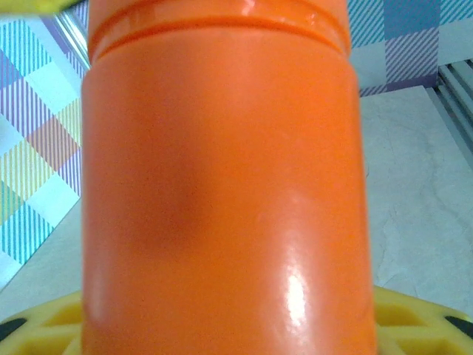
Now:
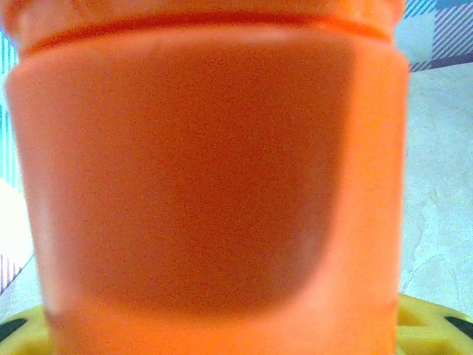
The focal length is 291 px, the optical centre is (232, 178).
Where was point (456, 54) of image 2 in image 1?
[407, 78]
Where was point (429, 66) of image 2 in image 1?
[385, 90]
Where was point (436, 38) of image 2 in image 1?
[388, 64]
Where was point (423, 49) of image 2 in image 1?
[379, 73]
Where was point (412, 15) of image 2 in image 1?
[365, 44]
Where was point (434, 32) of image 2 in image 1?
[386, 58]
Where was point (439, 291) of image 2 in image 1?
hidden
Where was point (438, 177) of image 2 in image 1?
[397, 195]
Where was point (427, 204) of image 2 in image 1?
[388, 223]
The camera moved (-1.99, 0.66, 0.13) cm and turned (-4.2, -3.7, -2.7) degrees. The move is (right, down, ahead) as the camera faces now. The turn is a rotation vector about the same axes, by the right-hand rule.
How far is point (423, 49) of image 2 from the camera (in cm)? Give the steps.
Same point in image 1: (379, 73)
Lens distortion: small
Without the rotation = (379, 73) rotated by (4.2, 3.7, 2.7) degrees = (414, 52)
Disparity in x = 414 - 423 = -9 px, too small to triangulate
Depth by eye ≈ 54.9 cm
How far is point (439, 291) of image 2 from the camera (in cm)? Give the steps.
Same point in image 1: hidden, so can't triangulate
Depth by eye ≈ 25.8 cm
